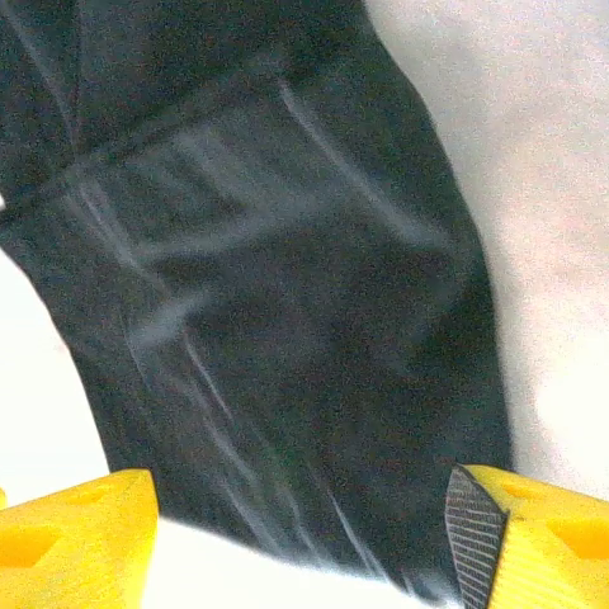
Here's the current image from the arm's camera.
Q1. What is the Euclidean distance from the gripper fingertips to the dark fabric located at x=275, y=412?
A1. 4.3 inches, roughly.

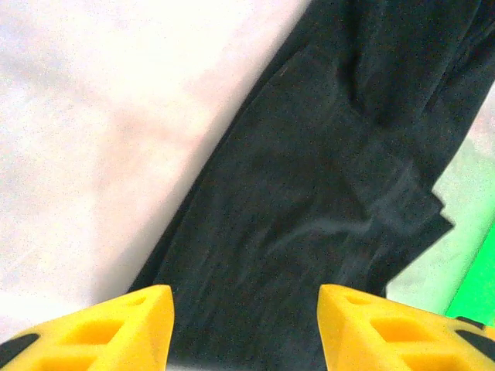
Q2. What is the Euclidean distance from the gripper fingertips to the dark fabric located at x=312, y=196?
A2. 5.3 inches, roughly.

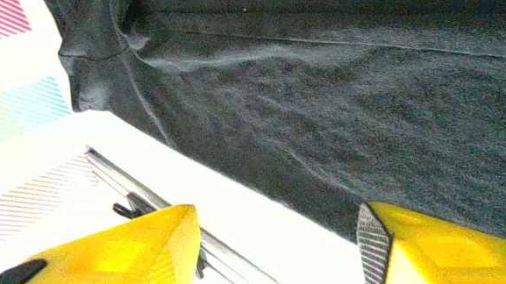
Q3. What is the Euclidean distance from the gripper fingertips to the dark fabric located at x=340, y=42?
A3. 3.4 inches, roughly.

